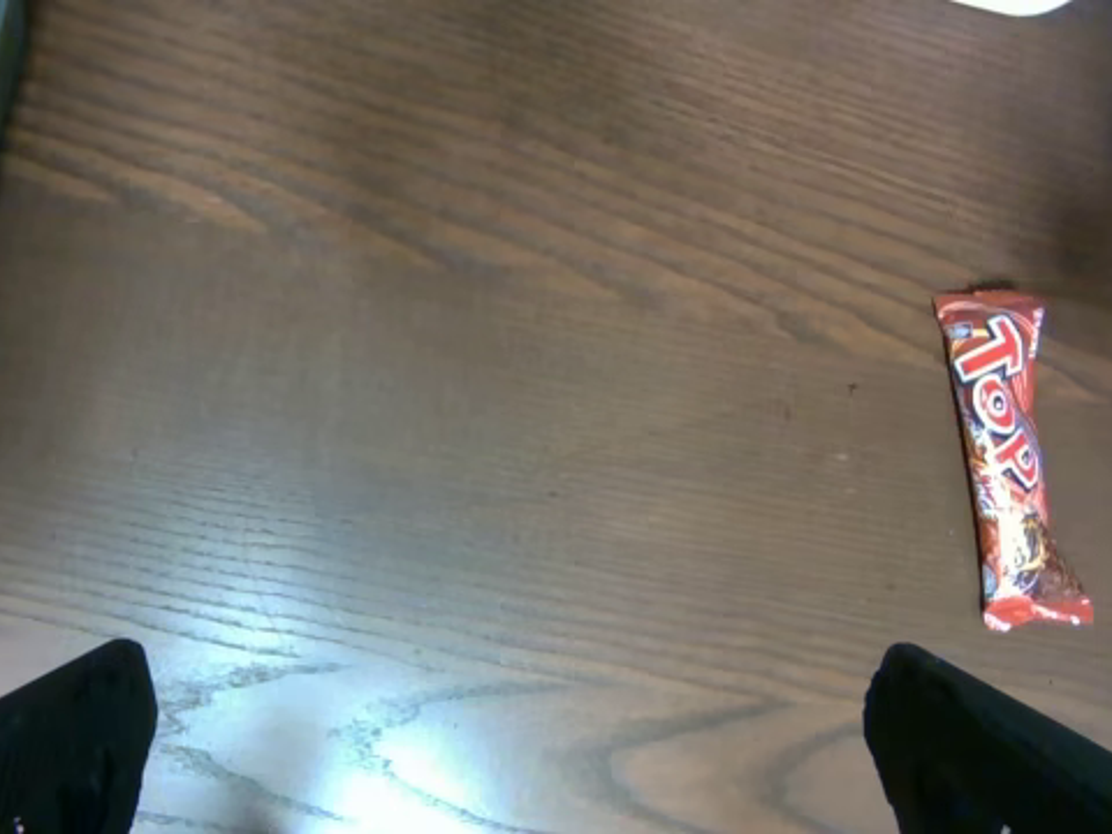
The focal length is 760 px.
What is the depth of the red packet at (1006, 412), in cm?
41.3
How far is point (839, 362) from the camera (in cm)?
37.8
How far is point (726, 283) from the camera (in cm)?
36.3
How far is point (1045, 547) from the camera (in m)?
0.403
